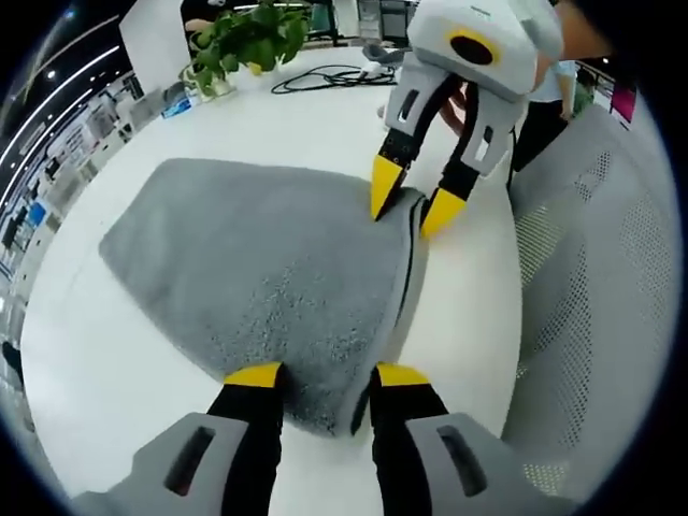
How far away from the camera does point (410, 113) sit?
0.131 meters

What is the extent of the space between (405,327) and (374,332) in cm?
2.3

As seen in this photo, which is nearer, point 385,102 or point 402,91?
point 402,91

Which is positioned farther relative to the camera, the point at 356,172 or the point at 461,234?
the point at 356,172

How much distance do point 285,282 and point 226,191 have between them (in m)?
0.129

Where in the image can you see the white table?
(98, 366)

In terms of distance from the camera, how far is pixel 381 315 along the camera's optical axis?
132mm

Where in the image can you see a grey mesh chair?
(602, 280)

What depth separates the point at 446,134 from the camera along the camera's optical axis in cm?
25.4

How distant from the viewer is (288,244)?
0.545ft

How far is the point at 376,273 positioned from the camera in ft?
0.485

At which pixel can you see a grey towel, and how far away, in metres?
(248, 258), 0.162 metres

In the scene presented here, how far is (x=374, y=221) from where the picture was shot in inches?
6.79

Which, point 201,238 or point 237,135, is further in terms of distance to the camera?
point 237,135

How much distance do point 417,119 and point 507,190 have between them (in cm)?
15.1

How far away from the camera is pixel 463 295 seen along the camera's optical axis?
14.1 centimetres

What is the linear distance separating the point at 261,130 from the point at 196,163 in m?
0.114

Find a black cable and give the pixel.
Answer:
(324,77)

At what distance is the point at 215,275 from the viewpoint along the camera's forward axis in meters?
0.156

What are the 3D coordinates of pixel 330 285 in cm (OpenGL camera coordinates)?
(-0.4, -1.5, -14.6)

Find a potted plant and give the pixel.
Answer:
(253,38)

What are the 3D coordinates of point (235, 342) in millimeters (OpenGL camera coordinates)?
(-64, -51, -129)
